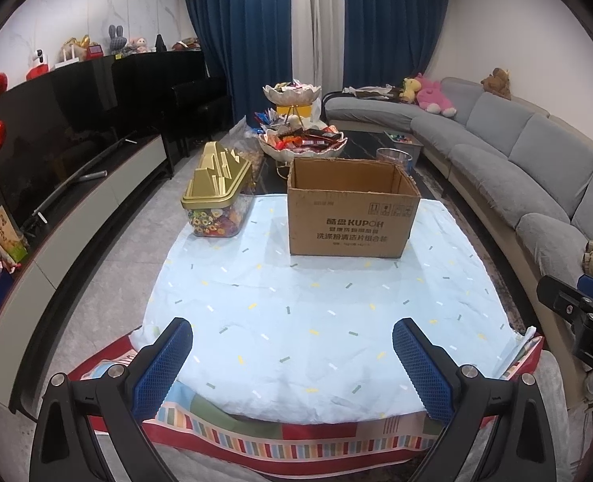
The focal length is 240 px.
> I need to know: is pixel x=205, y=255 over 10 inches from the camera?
Yes.
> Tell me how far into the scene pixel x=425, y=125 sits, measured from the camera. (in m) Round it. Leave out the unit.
1.54
